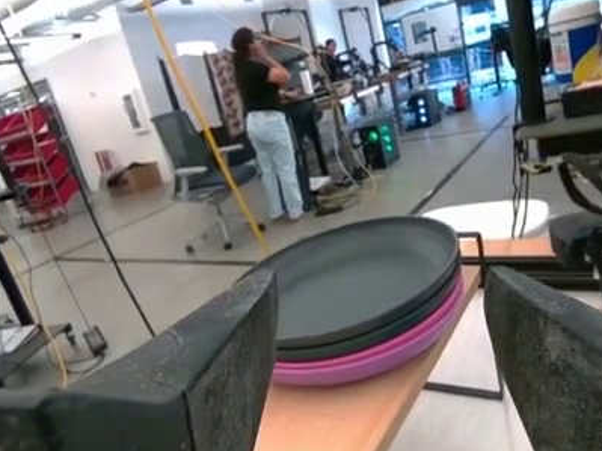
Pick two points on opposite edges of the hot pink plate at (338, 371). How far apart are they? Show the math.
Physical size ≈ 12.2 cm
Opposite edges: (296, 384), (456, 310)
Size in pixels = √((456 − 296)² + (384 − 310)²) = 176 px
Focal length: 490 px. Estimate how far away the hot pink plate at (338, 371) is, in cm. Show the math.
Distance = focal length × physical size / size in pixels = 490 × 12.2 / 176 = 34.0 cm
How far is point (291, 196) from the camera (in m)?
3.77
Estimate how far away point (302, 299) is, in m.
0.41
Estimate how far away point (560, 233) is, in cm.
44.5
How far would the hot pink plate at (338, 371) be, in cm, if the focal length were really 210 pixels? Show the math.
Distance = focal length × physical size / size in pixels = 210 × 12.2 / 176 = 14.6 cm
